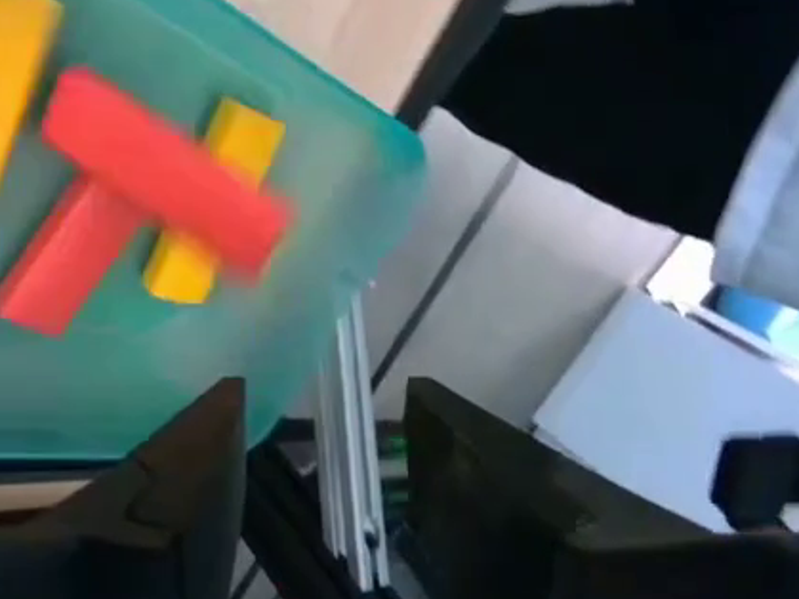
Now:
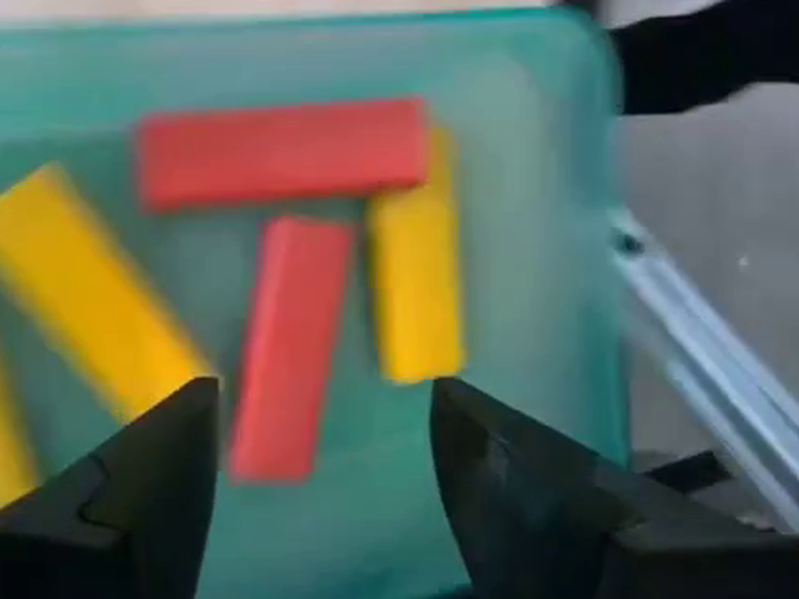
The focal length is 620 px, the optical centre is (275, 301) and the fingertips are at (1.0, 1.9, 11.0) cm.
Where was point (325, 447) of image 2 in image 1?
[73, 318]
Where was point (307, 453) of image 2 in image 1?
[62, 321]
